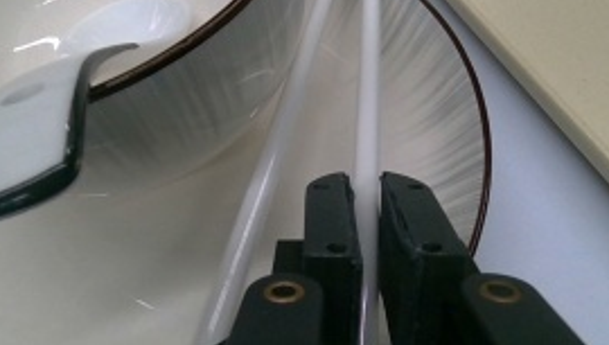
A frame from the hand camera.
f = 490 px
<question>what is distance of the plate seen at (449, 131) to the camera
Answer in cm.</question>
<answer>The depth is 13.2 cm.</answer>
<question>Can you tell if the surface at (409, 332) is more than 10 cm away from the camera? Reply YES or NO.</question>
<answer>NO.</answer>
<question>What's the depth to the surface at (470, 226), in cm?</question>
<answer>10.3 cm.</answer>
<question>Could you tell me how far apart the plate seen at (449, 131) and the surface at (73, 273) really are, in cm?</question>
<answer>That's roughly 11.3 cm.</answer>
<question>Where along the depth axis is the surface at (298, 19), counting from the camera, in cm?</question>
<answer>It's roughly 12.1 cm from the lens.</answer>
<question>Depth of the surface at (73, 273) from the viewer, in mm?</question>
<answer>Estimated at 141 mm.</answer>
